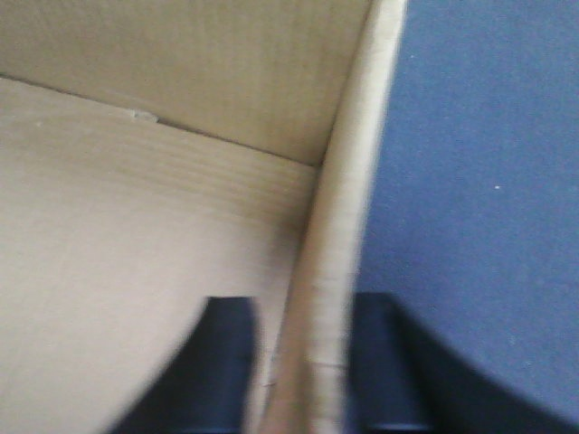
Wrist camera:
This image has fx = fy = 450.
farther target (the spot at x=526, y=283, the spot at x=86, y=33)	the spot at x=526, y=283
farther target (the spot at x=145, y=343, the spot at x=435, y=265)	the spot at x=435, y=265
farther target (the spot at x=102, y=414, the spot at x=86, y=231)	the spot at x=86, y=231
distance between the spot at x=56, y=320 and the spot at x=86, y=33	0.16 meters
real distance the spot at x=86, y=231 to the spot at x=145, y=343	0.08 meters
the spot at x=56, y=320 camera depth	0.26 meters
